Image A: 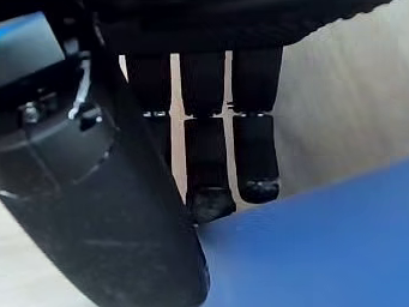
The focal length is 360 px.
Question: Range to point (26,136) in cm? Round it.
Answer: I'd estimate 5 cm.

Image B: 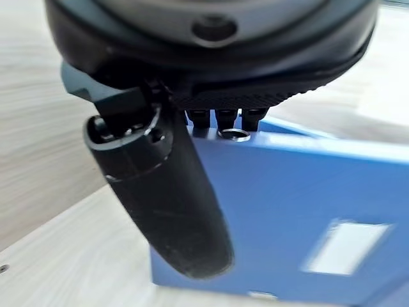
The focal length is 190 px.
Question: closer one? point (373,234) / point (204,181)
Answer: The closer one is point (204,181).

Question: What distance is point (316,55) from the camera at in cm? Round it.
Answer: It's about 5 cm away.

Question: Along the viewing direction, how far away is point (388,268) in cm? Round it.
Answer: I'd estimate 15 cm.

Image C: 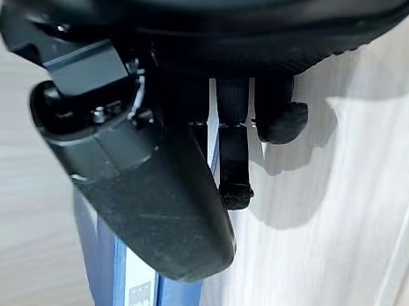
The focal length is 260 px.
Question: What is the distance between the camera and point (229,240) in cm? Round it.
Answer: 9 cm, roughly.

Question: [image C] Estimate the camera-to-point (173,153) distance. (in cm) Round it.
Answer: Close to 6 cm.

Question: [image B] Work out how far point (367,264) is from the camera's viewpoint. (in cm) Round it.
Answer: 15 cm, roughly.

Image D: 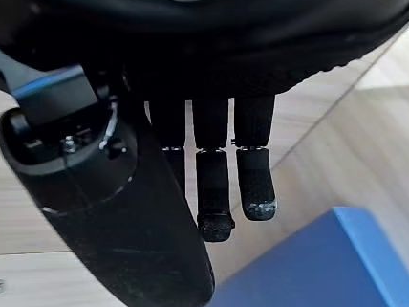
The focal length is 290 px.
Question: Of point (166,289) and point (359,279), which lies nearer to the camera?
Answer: I'd say point (166,289).

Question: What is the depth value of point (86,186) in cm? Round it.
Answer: Estimated at 6 cm.

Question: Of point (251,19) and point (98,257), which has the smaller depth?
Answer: Point (251,19) is closer.

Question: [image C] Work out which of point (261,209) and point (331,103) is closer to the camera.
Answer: point (331,103)

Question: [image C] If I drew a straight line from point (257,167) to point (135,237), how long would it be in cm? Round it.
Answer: My estimate is 10 cm.

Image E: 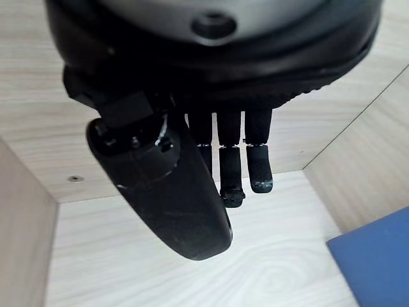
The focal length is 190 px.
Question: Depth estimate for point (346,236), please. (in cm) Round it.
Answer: It's 30 cm away.

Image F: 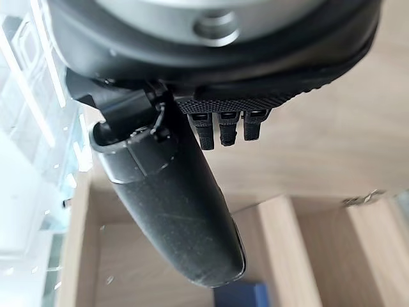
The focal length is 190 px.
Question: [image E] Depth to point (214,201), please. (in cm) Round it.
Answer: Maybe 8 cm.

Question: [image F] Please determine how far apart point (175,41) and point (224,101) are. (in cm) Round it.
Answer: Approximately 3 cm.

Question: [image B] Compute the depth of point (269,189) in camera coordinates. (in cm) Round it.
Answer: Roughly 12 cm.

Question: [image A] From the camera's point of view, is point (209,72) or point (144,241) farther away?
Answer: Point (209,72) is more distant.

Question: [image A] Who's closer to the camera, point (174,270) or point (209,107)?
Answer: Point (174,270), by the look of it.

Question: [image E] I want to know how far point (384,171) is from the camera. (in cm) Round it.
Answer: Its depth is about 28 cm.

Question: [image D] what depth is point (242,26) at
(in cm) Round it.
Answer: Point (242,26) sits about 5 cm away.

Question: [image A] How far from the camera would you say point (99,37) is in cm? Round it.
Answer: I'd estimate 6 cm.

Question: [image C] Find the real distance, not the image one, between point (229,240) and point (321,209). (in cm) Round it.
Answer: About 6 cm.

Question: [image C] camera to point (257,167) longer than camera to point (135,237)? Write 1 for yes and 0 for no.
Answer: 1

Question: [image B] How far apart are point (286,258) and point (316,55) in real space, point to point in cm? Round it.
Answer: I'd say 16 cm.

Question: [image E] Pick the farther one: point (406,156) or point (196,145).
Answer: The more distant is point (406,156).

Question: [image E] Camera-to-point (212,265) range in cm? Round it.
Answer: Estimated at 27 cm.

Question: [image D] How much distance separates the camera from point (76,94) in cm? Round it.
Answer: Its depth is about 5 cm.

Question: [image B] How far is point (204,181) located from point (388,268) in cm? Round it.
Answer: That's roughly 18 cm.

